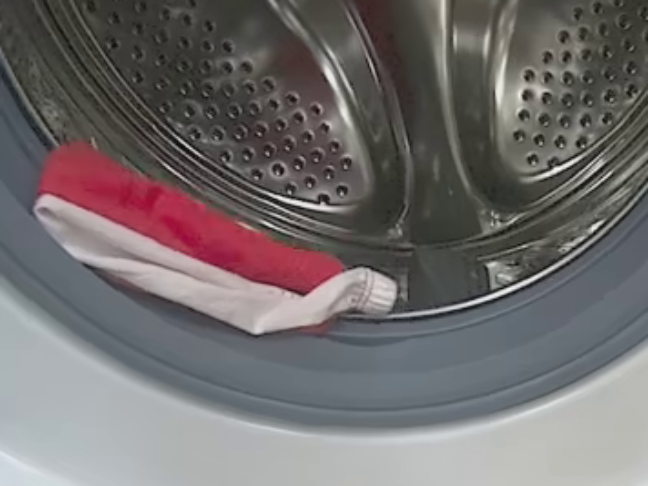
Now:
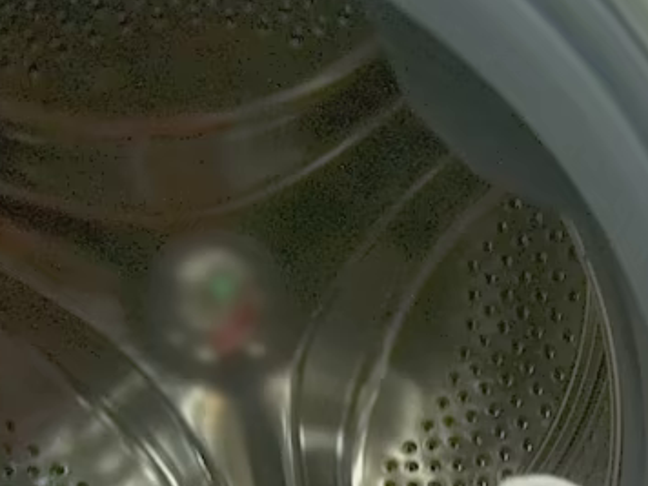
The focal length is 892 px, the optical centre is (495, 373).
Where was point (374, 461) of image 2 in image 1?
[513, 70]
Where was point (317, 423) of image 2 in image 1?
[468, 23]
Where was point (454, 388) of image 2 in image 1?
out of view
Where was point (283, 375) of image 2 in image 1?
out of view
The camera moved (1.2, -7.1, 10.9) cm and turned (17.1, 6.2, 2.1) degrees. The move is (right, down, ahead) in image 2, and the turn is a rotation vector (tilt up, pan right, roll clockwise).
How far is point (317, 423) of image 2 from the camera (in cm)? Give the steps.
In image 1: (468, 23)
Lens distortion: small
Corrected for the turn = (468, 23) rotated by (-17.1, -6.2, -2.1) degrees = (368, 307)
Parallax in y = 307 - 423 = -116 px
Pixels from centre = 307 - 373 = -66 px
Depth = (focal length × move down - pixels from centre × move ahead) / parallax = (892 × (-7.1) - (-66) × 10.9) / (-116) = (-6333.2 - (-719.4)) / (-116) = -5613.8 / (-116) = 48.4 cm
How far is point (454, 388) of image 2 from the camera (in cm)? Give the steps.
In image 1: out of view, so can't triangulate
Depth by eye ≈ 48.5 cm
